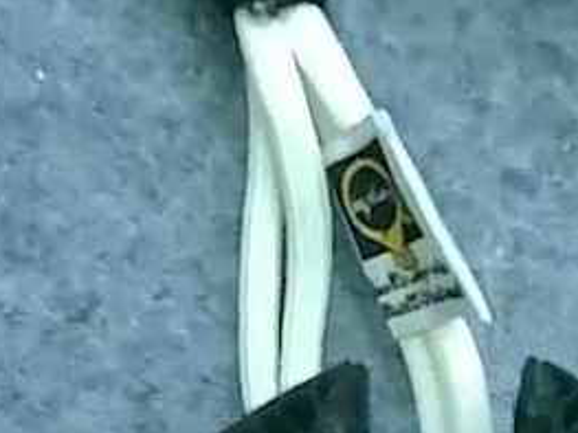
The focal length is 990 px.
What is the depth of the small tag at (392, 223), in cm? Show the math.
Real size ~ 2.7 cm
Endpoints: (347, 133), (441, 321)
Apparent size = sqrt((441 - 347)**2 + (321 - 133)**2) = 210 px
Depth = focal length * real size / apparent size = 990 * 2.7 / 210 = 12.7 cm
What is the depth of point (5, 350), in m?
0.15
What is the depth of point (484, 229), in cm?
13.8
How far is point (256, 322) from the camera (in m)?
0.14
